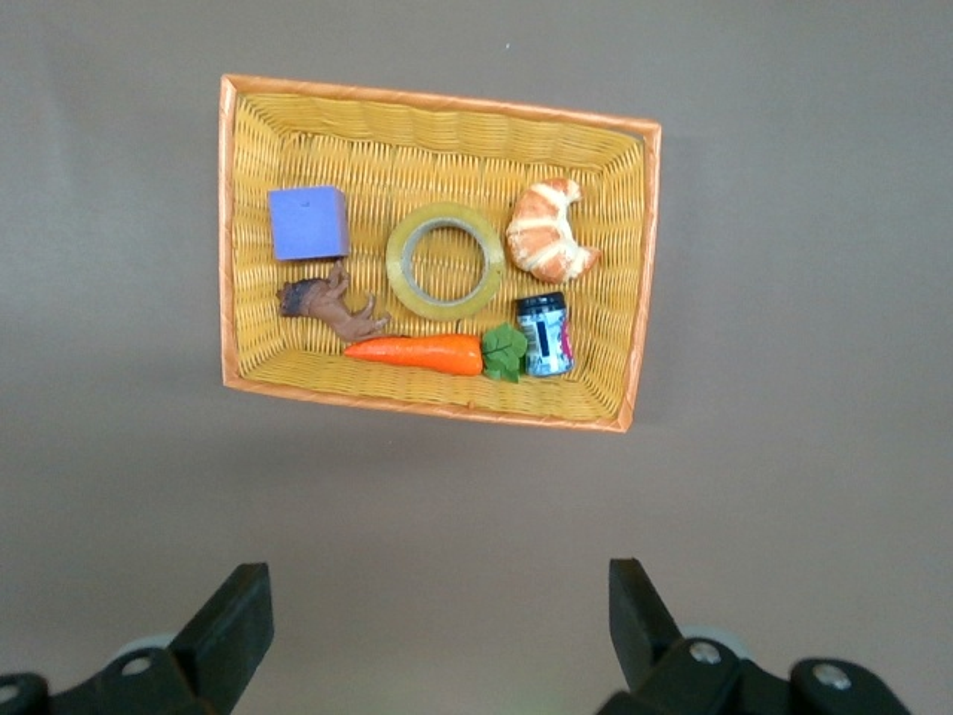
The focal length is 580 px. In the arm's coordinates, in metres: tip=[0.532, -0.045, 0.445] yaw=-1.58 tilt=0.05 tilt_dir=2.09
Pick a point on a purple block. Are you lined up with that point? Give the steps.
Purple block: pixel (308, 216)
Where the gripper would land: (481, 362)
Offset right in the image ≈ -0.153 m
Offset up in the image ≈ 0.140 m
Image right, in the arm's axes = (cos(yaw), sin(yaw)) = (cos(-1.58), sin(-1.58)) = (-0.009, -1.000)
Image up, in the arm's axes = (-sin(yaw), cos(yaw)) = (1.000, -0.009)
Move = offset right · image right + offset up · image up = -0.153 · (-0.009, -1.000) + 0.140 · (1.000, -0.009) = (0.141, 0.152) m
New position = tip + move = (0.532, -0.045) + (0.141, 0.152) = (0.673, 0.107) m
Distance to move = √(0.141² + 0.152²) = 0.207 m
Lined up (within 0.02 m)? 0.207 ≥ 0.02, so no
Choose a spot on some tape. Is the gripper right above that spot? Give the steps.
Tape: pixel (432, 216)
Where the gripper would land: (481, 362)
Offset right in the image ≈ -0.045 m
Offset up in the image ≈ 0.142 m
Image right, in the arm's axes = (cos(yaw), sin(yaw)) = (cos(-1.58), sin(-1.58)) = (-0.009, -1.000)
Image up, in the arm's axes = (-sin(yaw), cos(yaw)) = (1.000, -0.009)
Move = offset right · image right + offset up · image up = -0.045 · (-0.009, -1.000) + 0.142 · (1.000, -0.009) = (0.142, 0.044) m
New position = tip + move = (0.532, -0.045) + (0.142, 0.044) = (0.674, -0.001) m
Distance to move = √(0.142² + 0.044²) = 0.149 m
Lined up (within 0.02 m)? 0.149 ≥ 0.02, so no
